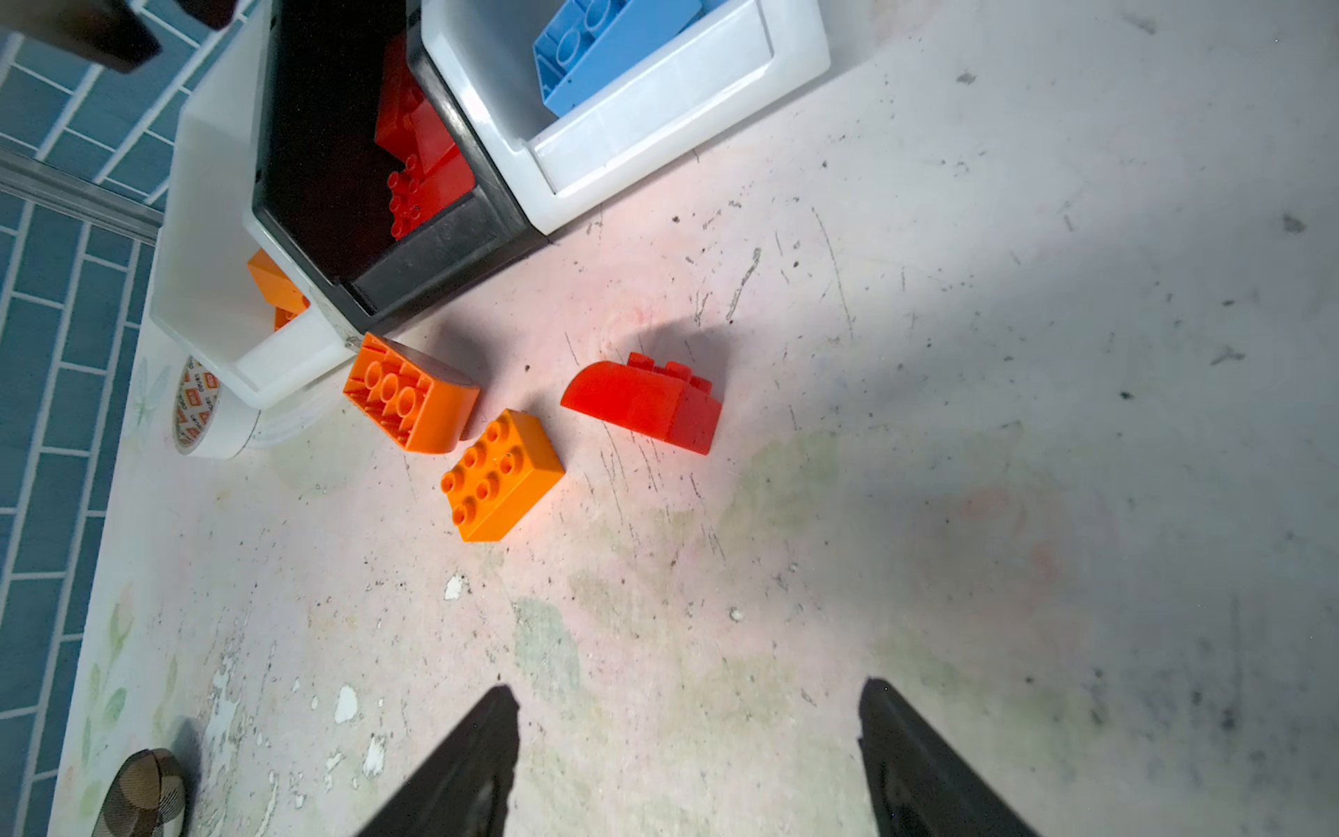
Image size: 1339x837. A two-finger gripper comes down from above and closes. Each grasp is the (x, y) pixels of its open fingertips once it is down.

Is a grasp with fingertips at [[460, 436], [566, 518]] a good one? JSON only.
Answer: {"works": false, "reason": "blocked"}

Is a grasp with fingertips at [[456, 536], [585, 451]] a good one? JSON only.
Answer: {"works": true}

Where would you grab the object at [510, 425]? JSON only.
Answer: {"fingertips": [[475, 561], [550, 398]]}

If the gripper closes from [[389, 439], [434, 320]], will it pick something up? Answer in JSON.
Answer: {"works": true}

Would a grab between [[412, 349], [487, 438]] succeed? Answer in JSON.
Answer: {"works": true}

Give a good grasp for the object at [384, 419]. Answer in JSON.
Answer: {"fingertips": [[421, 476], [458, 325]]}

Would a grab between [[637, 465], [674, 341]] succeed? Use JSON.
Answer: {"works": true}

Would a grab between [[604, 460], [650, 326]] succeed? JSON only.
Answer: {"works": true}

